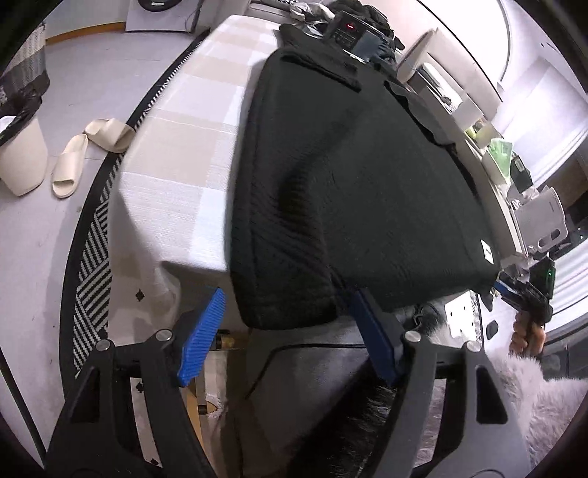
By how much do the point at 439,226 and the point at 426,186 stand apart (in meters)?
0.071

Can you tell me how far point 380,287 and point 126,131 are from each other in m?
0.875

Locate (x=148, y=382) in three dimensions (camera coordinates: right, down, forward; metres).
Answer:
(-0.043, 0.045, 0.048)

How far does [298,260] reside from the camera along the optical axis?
14.2cm

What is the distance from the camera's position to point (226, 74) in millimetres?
219

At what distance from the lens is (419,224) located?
0.784ft

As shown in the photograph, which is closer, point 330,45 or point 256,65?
point 256,65

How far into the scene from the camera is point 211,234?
0.461ft

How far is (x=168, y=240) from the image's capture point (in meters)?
0.129

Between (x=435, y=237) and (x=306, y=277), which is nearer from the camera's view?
(x=306, y=277)

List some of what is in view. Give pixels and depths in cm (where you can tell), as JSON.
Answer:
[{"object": "white bin", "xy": [18, 154]}, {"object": "checked tablecloth", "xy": [183, 146], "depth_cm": 15.4}, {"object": "black knit garment", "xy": [349, 176], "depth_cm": 21.5}]

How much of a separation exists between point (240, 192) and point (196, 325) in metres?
0.100

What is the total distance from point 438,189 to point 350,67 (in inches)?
14.39

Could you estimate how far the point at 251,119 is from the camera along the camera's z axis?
0.191 m

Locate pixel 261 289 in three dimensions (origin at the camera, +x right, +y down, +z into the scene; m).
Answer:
(-0.016, 0.033, 0.132)

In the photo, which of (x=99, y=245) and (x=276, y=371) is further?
(x=99, y=245)

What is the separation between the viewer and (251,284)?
0.132m

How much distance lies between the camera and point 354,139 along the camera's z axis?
257 millimetres
